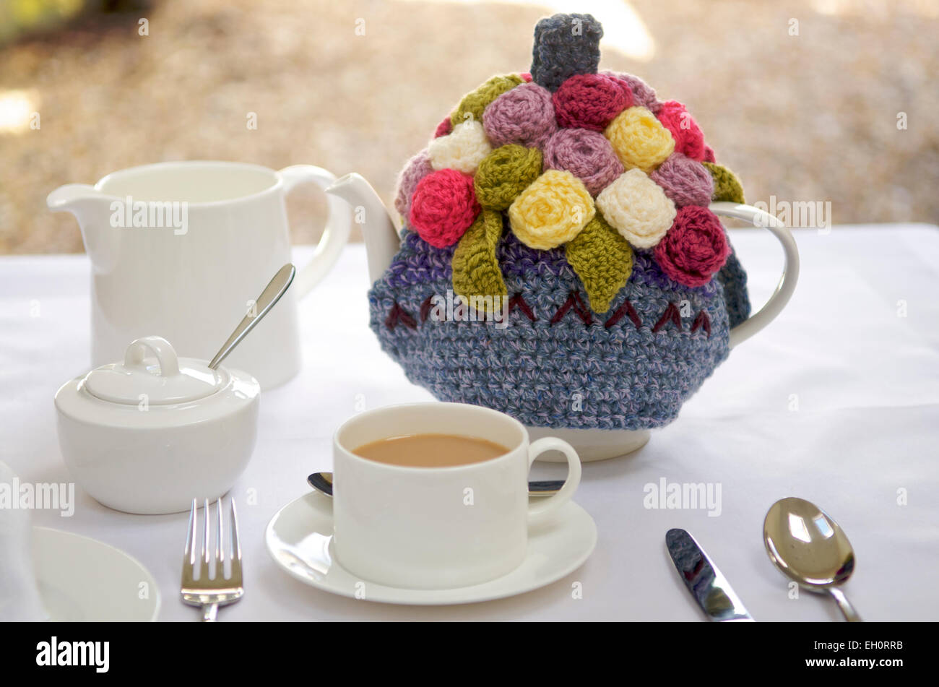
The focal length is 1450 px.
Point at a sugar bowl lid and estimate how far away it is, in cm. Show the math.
Position in the image: (154, 376)
Edge pixels: (84, 377), (227, 376)
Size in pixels = sqrt((227 - 84)**2 + (377 - 376)**2) = 143 px
Actual size ~ 7.3 cm
Distance from the camera = focal length * actual size / size in pixels = 1450 * 7.3 / 143 = 74.0 cm
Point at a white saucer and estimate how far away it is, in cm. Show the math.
Position in the image: (321, 571)
Edge pixels: (268, 548), (586, 559)
Size in pixels = sqrt((586 - 268)**2 + (559 - 548)**2) = 318 px
Actual size ~ 15.2 cm
Distance from the camera = focal length * actual size / size in pixels = 1450 * 15.2 / 318 = 69.3 cm
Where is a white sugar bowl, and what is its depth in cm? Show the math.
Position in the image: (157, 428)
Edge pixels: (59, 435), (256, 420)
Size in pixels = sqrt((256 - 59)**2 + (435 - 420)**2) = 198 px
Actual size ~ 10.1 cm
Distance from the camera = focal length * actual size / size in pixels = 1450 * 10.1 / 198 = 74.0 cm
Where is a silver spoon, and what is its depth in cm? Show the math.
Position in the image: (534, 487)
Edge pixels: (306, 482), (560, 487)
Size in pixels = sqrt((560 - 306)**2 + (487 - 482)**2) = 254 px
Actual size ~ 13.0 cm
Distance from the camera = focal length * actual size / size in pixels = 1450 * 13.0 / 254 = 74.2 cm
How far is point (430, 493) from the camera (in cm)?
65.3
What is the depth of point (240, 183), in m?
0.993
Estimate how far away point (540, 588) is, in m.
0.686
